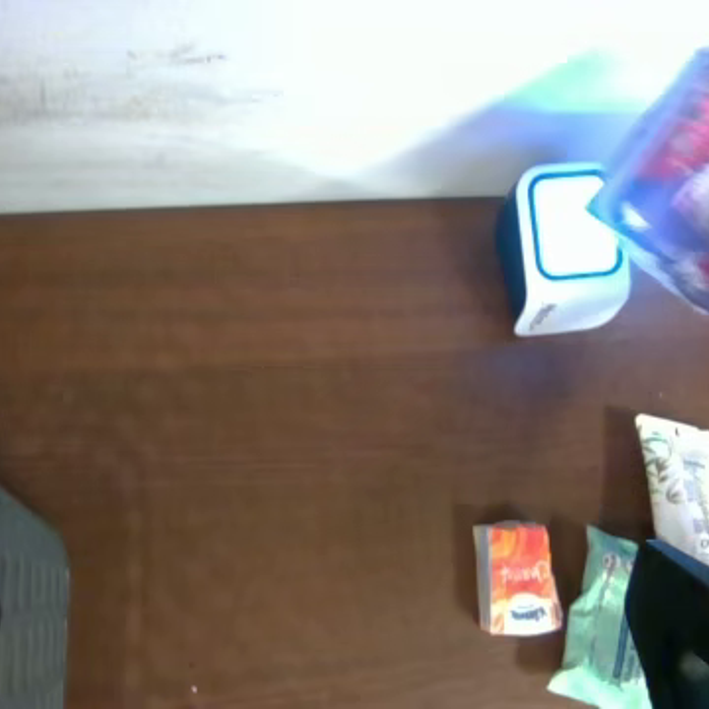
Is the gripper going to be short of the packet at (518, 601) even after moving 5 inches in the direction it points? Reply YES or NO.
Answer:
YES.
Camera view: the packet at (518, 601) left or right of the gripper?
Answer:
Right.
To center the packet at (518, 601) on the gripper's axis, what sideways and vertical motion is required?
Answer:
5.7 inches right / 11.4 inches down.
